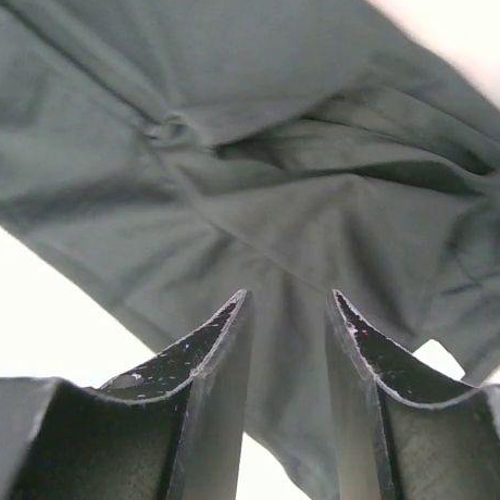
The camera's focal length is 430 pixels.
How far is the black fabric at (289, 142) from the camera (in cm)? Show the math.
Real span ≈ 21.9 cm
Edge pixels: (128, 328), (391, 26)
Apparent span = √((391 - 128)² + (328 - 26)²) = 400 px
Depth = focal length × real span / apparent span = 430 × 21.9 / 400 = 23.5 cm
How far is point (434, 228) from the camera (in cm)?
21.3
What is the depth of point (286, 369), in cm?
24.1
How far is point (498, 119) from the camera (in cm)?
19.9
